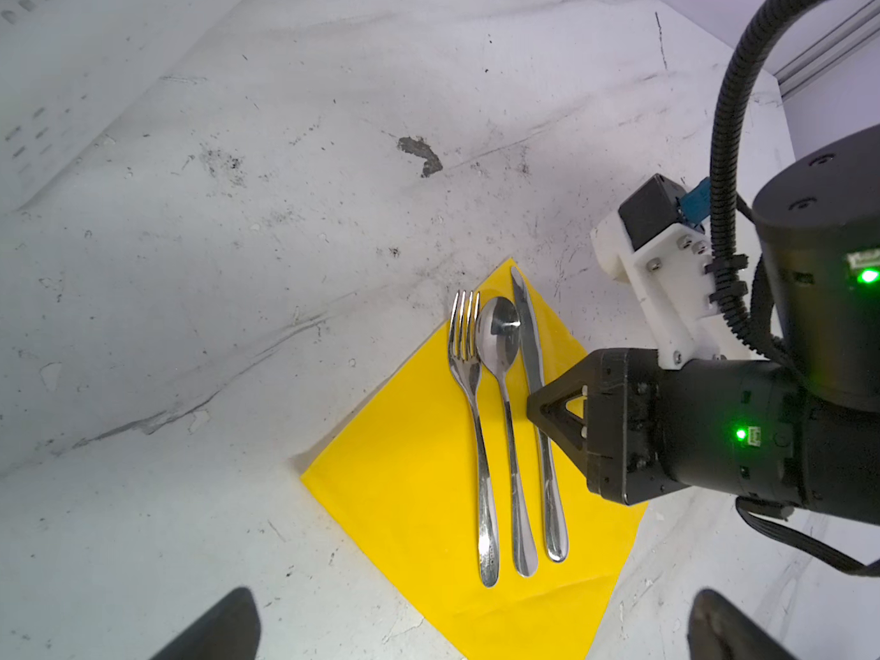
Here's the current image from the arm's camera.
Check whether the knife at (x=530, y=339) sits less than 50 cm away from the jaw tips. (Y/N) Y
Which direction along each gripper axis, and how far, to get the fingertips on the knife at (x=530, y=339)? 4.0 cm to the right, 3.0 cm down and 21.8 cm forward
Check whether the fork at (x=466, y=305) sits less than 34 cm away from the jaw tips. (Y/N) Y
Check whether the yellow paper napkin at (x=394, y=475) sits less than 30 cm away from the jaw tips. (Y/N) Y
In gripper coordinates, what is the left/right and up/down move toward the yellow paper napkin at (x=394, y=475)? 4.4 cm to the left and 6.8 cm down
